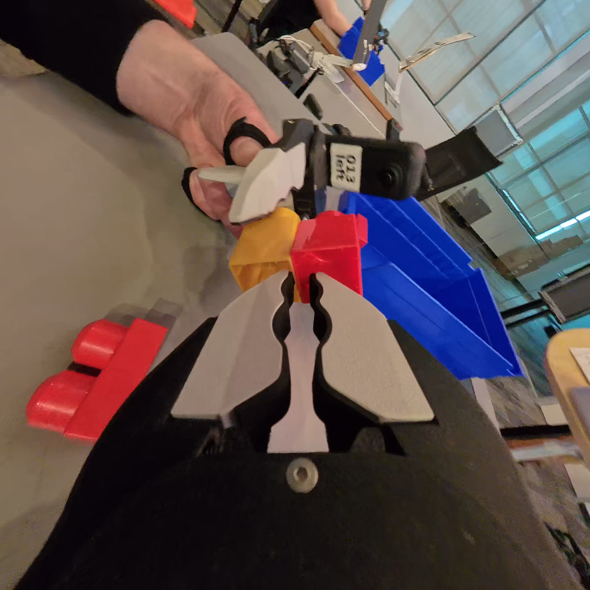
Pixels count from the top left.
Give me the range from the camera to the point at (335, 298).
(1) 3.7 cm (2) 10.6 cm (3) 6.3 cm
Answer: 2
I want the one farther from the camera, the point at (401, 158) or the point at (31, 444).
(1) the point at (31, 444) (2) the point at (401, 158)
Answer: 2
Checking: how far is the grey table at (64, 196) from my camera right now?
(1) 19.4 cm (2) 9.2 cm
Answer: 1
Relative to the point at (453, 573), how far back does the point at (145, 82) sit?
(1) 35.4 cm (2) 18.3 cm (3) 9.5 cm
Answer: 2
